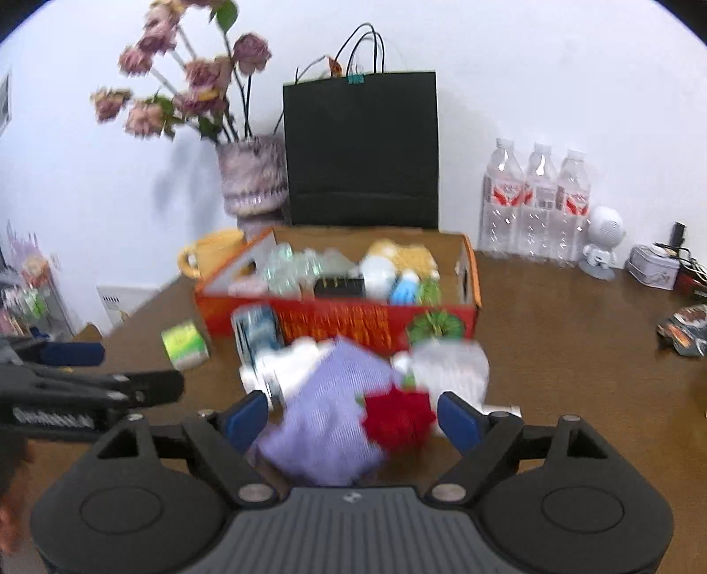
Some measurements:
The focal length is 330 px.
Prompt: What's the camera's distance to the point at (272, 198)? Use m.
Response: Roughly 0.556 m from the viewpoint.

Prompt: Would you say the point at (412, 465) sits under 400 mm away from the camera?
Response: Yes.

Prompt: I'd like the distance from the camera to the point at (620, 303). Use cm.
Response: Approximately 40.7 cm.

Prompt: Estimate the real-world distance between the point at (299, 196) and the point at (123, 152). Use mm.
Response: Looks like 638 mm.

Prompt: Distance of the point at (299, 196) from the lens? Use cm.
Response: It's about 52.4 cm away.

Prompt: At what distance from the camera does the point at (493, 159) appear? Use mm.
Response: Somewhere near 485 mm.

